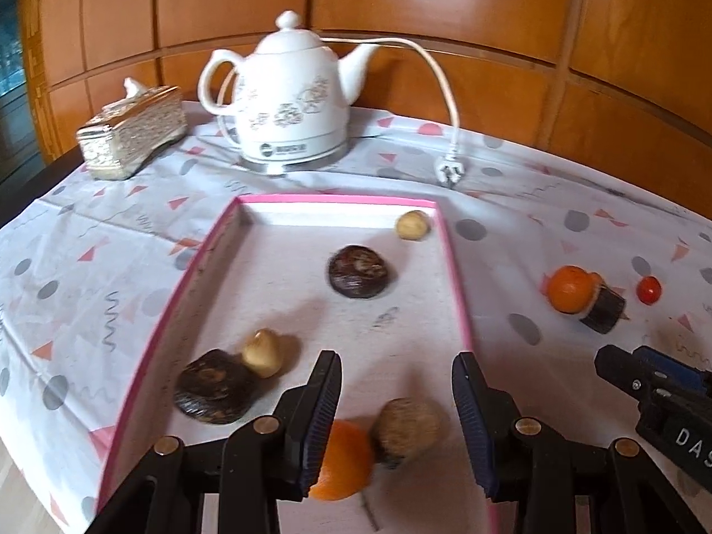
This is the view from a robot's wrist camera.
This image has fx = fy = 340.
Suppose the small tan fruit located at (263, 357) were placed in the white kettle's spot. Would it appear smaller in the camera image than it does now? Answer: Yes
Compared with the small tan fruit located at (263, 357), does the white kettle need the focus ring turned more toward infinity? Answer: Yes
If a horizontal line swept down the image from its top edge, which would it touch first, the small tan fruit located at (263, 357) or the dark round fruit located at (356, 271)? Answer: The dark round fruit
